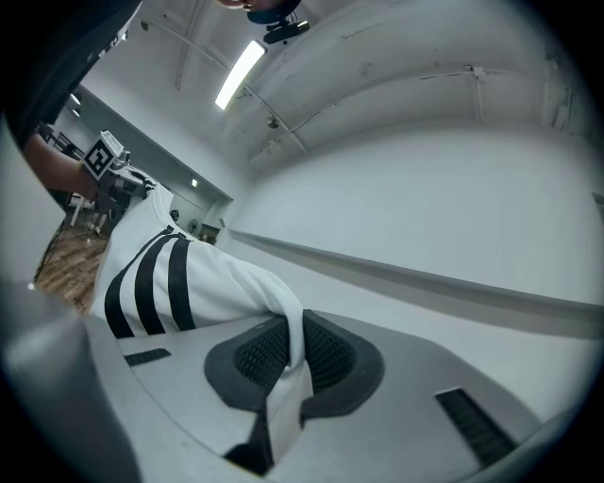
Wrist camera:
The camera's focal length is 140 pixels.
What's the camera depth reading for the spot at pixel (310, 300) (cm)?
The estimated depth of the spot at pixel (310, 300) from the camera is 107.7 cm.
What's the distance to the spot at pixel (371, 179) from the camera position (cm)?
The range from the camera to the spot at pixel (371, 179) is 107.1 cm.
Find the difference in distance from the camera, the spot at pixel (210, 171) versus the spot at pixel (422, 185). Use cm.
Measured from the camera, the spot at pixel (210, 171) sits behind the spot at pixel (422, 185) by 191.0 cm.
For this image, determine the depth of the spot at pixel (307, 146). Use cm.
The image puts the spot at pixel (307, 146) at a depth of 212.2 cm.
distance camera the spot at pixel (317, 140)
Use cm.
From the look of it, the spot at pixel (317, 140) is 191.6 cm from the camera.
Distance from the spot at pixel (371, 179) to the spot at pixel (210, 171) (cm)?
The distance separating the spot at pixel (210, 171) and the spot at pixel (371, 179) is roughly 321.8 cm.
